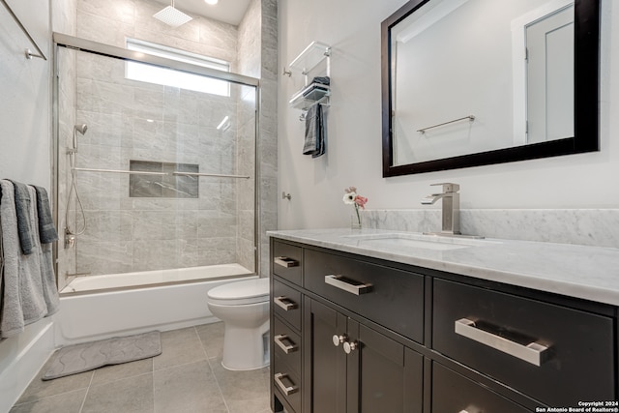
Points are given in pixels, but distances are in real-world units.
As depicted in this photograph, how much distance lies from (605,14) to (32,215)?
235cm

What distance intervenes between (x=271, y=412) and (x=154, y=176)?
2.47 meters

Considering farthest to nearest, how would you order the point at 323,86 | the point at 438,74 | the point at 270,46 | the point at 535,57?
the point at 270,46, the point at 323,86, the point at 438,74, the point at 535,57

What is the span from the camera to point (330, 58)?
1961 mm

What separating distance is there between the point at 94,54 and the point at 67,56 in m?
0.19

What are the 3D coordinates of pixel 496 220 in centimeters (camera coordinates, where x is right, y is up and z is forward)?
(67, -5, 103)

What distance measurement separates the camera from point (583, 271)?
483mm

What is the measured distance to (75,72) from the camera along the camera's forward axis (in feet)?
8.45

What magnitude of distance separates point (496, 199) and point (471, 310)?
67cm

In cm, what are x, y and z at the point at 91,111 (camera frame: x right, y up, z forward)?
(-206, 89, 273)

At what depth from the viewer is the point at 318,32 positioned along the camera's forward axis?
83.0 inches

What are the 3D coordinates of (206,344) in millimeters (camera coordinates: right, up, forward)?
(-750, -1007, 2107)

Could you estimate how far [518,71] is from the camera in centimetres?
99

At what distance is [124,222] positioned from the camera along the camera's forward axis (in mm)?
2879

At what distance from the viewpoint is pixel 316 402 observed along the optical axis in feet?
3.43

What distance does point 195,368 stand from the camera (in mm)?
1790

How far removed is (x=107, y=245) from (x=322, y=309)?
267cm

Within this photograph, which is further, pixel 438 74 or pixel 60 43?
pixel 60 43

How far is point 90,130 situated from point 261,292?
234 cm

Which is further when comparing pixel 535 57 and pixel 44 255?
pixel 44 255

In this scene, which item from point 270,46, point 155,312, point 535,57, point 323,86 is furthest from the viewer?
point 270,46

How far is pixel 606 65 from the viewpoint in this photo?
792 mm
